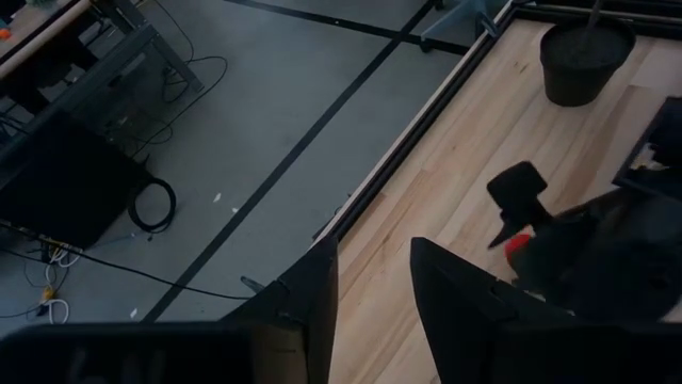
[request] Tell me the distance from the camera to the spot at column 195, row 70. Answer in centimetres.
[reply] 273.2 cm.
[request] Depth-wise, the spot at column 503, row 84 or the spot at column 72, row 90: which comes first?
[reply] The spot at column 503, row 84.
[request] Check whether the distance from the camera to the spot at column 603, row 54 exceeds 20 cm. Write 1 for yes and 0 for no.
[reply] 1
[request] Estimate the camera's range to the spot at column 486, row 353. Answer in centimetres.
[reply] 6.2 cm.
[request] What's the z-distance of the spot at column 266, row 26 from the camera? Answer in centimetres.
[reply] 275.3 cm.
